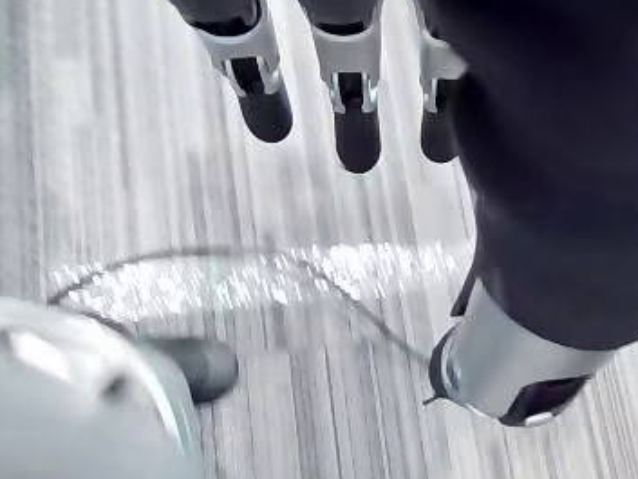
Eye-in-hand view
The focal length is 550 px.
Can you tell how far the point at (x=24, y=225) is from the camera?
62.7 cm
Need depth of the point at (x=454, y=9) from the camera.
6.6 cm
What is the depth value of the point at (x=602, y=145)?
6.1 cm
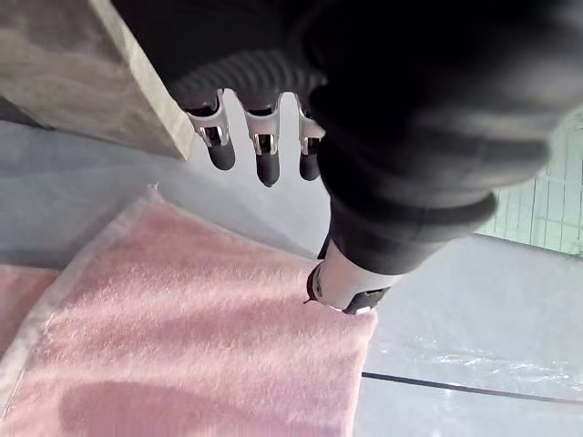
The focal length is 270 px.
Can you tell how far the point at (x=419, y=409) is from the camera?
34.6 cm
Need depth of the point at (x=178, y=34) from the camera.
6.3 cm
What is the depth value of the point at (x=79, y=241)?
30.5 cm
